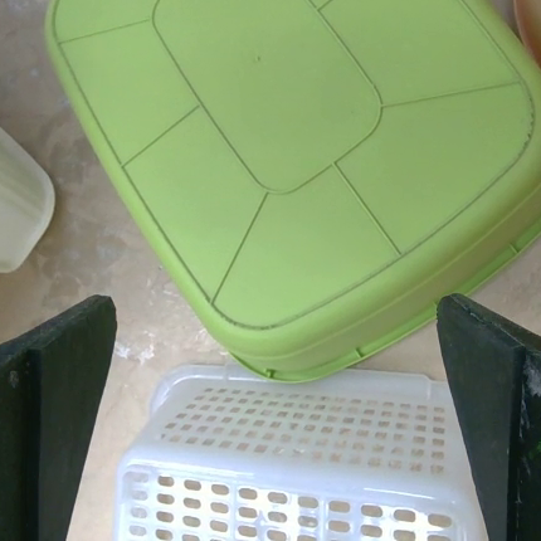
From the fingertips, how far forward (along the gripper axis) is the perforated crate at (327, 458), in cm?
1.0 cm
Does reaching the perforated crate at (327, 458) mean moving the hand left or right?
right
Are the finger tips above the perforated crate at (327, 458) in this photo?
yes
